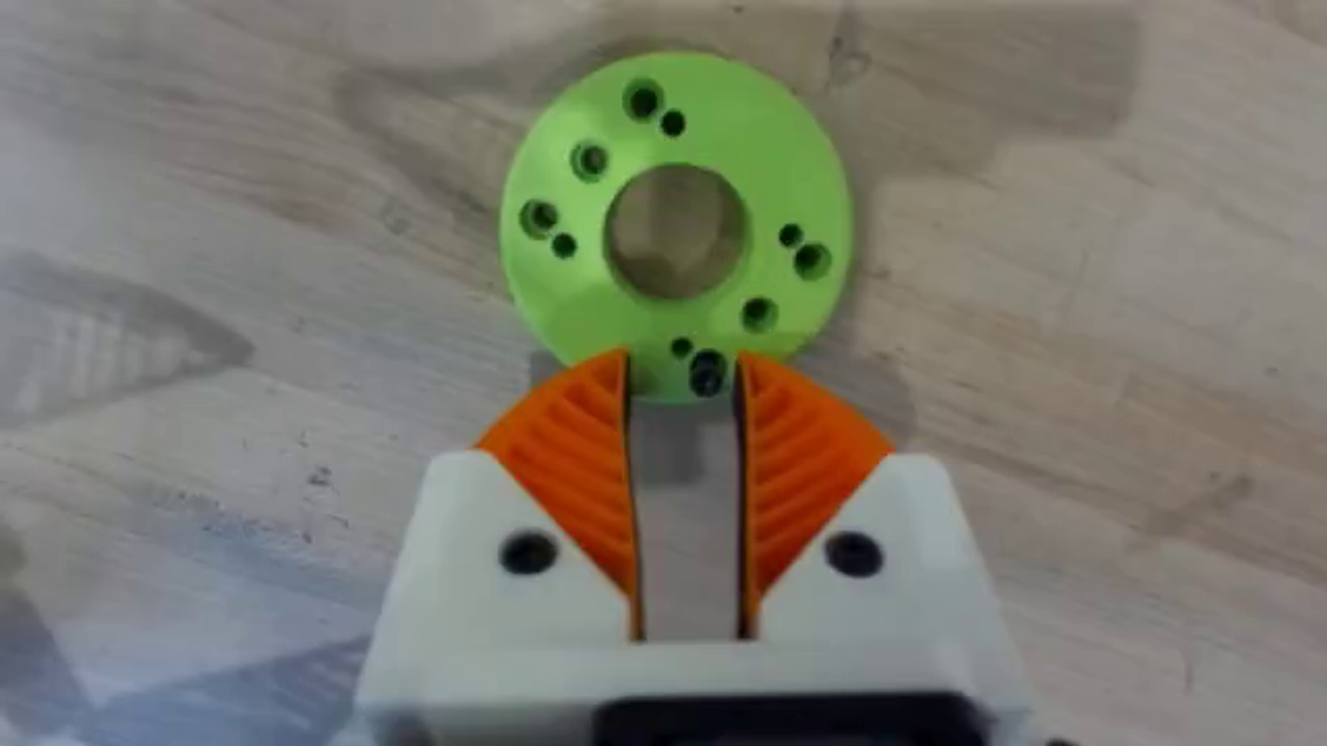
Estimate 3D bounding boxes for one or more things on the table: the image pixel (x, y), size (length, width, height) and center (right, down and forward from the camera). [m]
- green disc with holes: [627, 119]; [0.079, 0.075, 0.044]; [0.004, -0.038, 0.185] m

